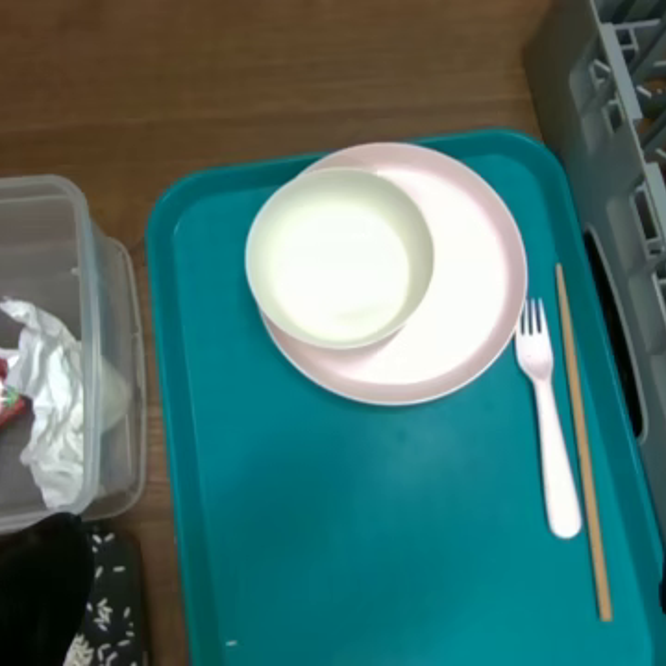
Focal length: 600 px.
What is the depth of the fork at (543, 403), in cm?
40.3
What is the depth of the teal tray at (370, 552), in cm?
39.6
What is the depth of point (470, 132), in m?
0.440
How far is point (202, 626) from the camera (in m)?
0.367
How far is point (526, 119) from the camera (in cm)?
46.3
